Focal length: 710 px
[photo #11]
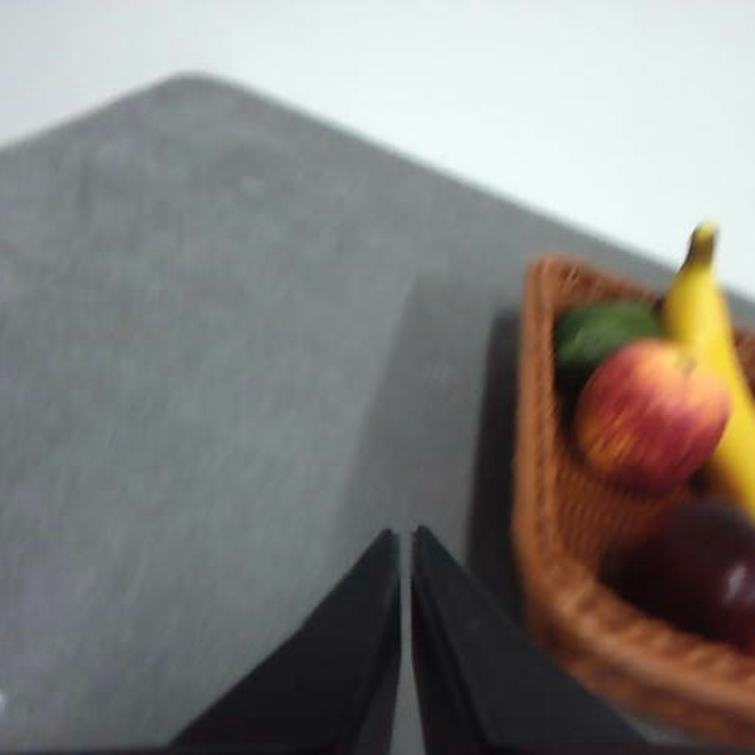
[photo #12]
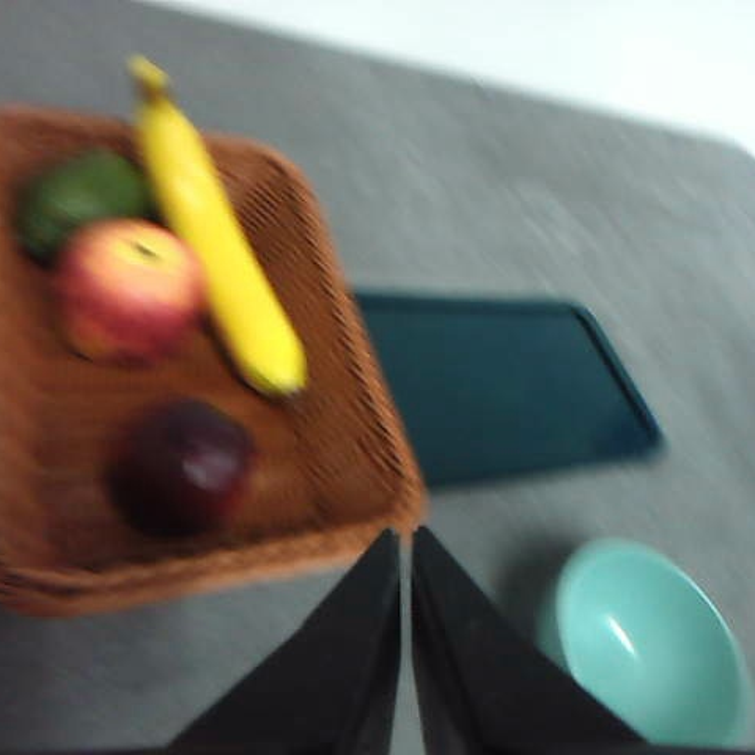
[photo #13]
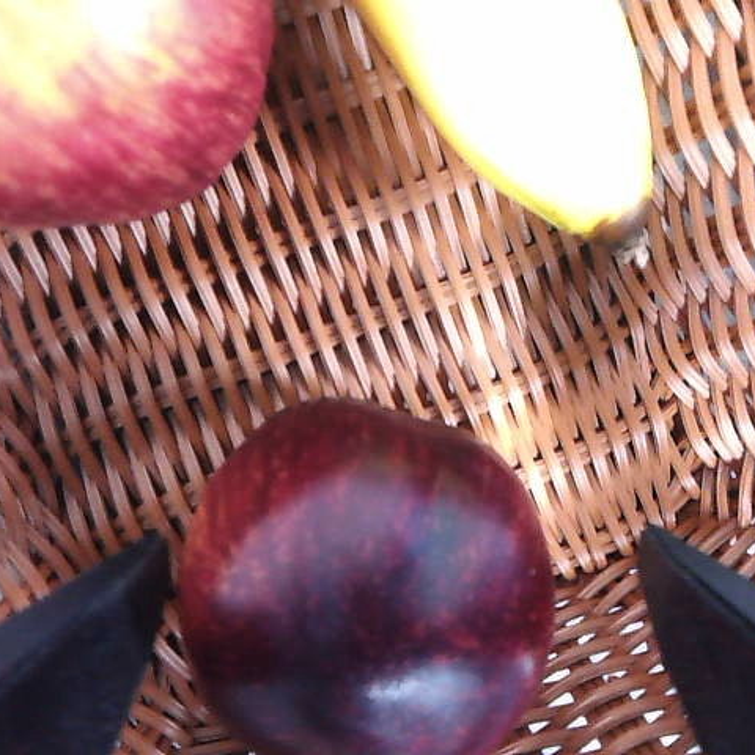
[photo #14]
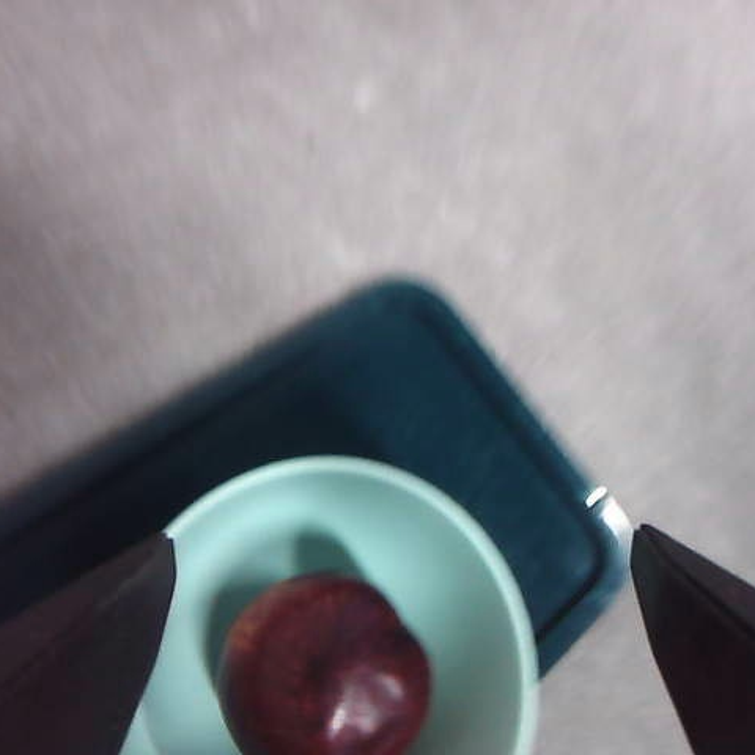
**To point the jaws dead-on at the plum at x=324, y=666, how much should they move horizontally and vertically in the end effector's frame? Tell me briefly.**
2.4 centimeters to the left and 7.4 centimeters down, roughly.

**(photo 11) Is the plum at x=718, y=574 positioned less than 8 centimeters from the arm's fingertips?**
no

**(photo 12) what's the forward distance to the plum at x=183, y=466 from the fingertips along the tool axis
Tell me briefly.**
16.7 centimeters ahead.

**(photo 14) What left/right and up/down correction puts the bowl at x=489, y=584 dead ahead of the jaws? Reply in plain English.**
Needs 2.6 centimeters to the right and 7.3 centimeters down to point at the bowl at x=489, y=584.

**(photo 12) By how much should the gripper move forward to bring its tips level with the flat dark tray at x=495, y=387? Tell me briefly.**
Close to 38.2 centimeters.

